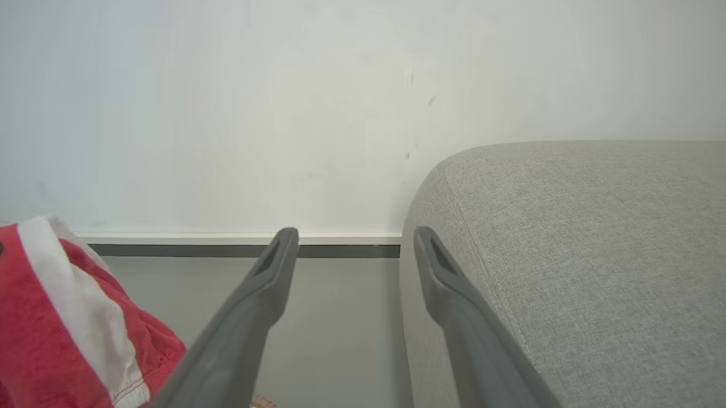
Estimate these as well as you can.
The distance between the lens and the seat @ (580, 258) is 0.182 meters.
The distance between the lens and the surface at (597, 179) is 0.250 meters.
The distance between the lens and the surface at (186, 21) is 0.417 meters.
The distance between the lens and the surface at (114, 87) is 0.465 meters.
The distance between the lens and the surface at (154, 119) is 0.491 meters.
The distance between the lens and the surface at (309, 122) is 0.487 meters.
